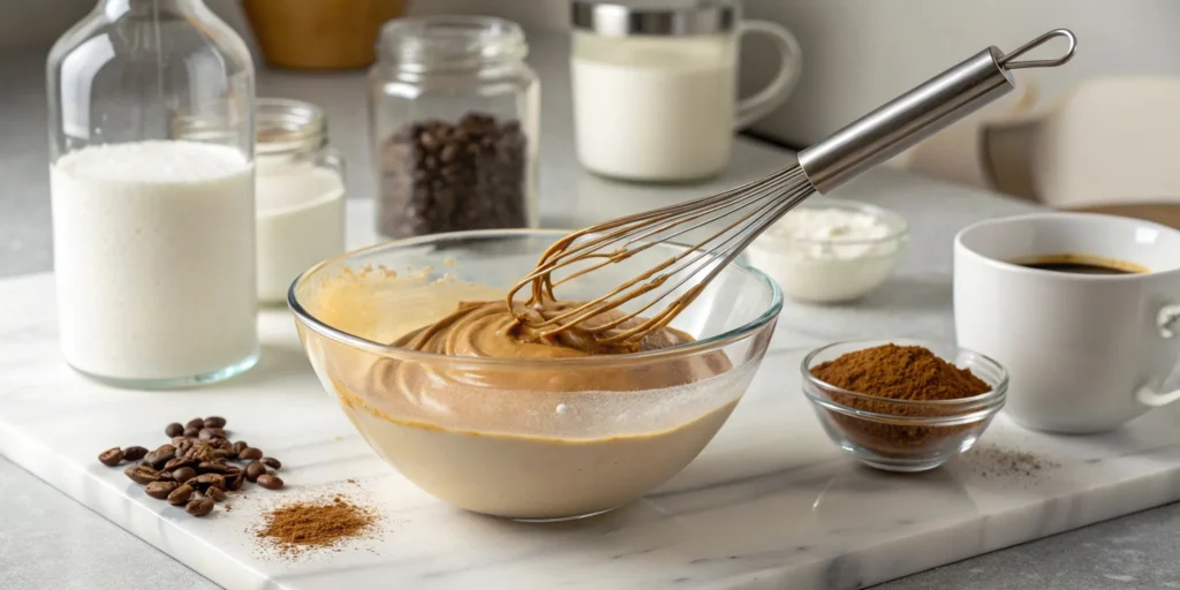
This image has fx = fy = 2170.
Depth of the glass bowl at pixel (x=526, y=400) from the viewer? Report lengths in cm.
Roughly 80.6 cm from the viewpoint.
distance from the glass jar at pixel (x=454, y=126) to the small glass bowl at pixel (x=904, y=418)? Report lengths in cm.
42.7 cm
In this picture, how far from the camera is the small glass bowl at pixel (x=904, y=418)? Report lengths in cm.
The depth is 88.1 cm.
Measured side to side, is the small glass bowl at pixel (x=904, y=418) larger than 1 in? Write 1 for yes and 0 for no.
1
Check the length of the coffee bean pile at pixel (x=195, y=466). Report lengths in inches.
Maybe 2.9 in.
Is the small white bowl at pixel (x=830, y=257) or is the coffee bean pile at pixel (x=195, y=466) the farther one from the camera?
The small white bowl is further away.
